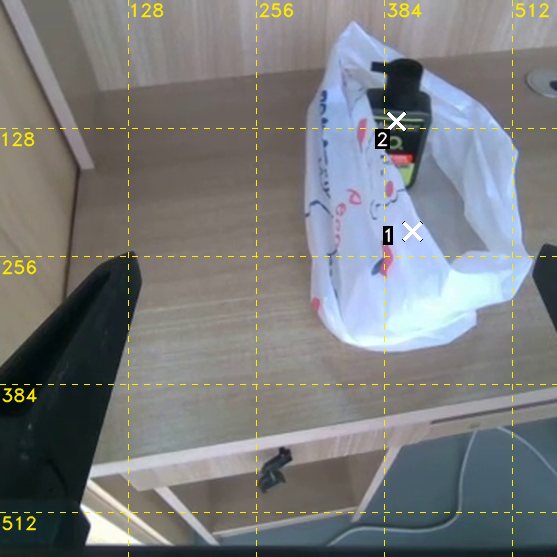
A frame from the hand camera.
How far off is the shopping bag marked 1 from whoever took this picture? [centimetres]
33.2cm.
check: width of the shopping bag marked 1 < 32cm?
Yes.
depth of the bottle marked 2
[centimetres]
45.5cm.
